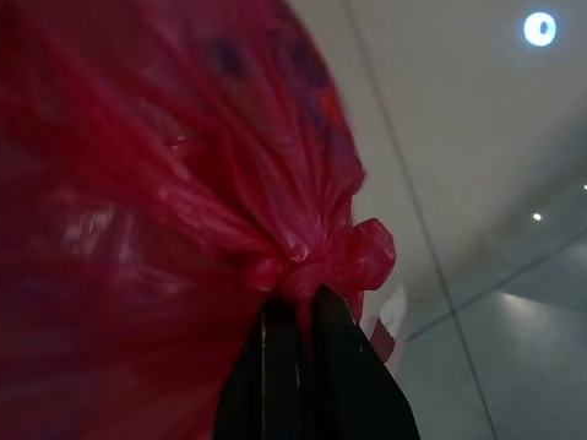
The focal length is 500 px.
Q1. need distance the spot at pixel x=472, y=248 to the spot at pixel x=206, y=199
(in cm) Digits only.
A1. 87.7

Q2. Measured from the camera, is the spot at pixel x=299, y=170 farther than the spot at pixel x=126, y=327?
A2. No.

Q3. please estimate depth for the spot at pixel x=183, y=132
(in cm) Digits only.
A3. 12.0

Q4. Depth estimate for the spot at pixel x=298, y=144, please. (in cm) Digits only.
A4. 11.3

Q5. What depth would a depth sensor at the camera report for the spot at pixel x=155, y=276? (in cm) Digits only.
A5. 12.5

